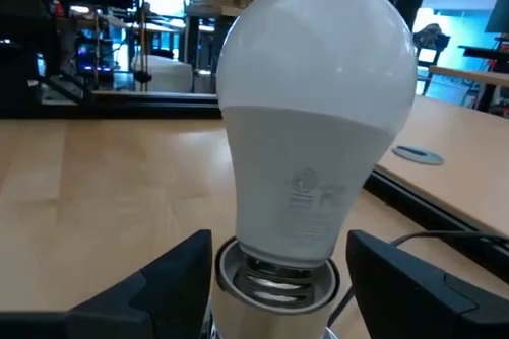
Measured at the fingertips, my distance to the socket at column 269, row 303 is 2.2 centimeters.
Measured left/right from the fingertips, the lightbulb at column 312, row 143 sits 0.5 centimeters right.
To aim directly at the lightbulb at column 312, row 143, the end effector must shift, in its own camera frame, up.
